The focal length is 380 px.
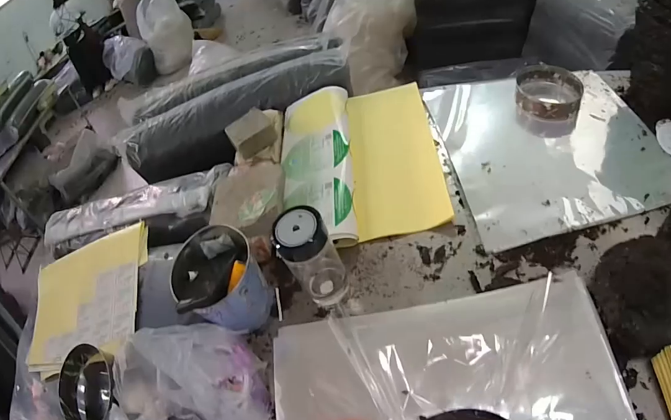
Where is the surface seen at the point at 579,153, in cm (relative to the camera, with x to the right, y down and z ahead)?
(52.0, -12.7, 70.2)

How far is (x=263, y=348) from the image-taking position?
0.619 metres

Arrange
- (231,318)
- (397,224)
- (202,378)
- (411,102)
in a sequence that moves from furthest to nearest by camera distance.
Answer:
(411,102) → (397,224) → (231,318) → (202,378)

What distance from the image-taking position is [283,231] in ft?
1.702

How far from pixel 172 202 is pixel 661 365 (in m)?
0.991

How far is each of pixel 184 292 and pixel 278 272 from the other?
20.5cm

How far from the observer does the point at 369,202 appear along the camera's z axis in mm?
757

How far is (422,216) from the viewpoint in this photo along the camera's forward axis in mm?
695

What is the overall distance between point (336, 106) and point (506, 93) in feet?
1.475

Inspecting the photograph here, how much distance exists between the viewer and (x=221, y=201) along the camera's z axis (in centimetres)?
75.1

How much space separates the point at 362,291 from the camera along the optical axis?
642mm

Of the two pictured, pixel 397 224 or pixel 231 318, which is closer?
pixel 231 318

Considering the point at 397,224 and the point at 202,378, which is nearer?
the point at 202,378

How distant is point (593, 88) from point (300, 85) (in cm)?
80.0

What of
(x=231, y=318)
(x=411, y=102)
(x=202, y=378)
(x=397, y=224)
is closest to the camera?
(x=202, y=378)

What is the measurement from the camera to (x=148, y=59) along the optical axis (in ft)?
10.685

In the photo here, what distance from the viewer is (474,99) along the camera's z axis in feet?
2.938

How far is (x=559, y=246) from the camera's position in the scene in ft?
1.909

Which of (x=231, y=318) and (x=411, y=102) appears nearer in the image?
(x=231, y=318)

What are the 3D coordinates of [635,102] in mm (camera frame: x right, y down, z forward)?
(756, -292, 736)

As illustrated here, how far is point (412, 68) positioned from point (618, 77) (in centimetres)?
127.7

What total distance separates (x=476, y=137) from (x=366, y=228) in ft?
1.072

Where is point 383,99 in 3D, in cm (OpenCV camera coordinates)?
(11.5, -28.1, 94.9)
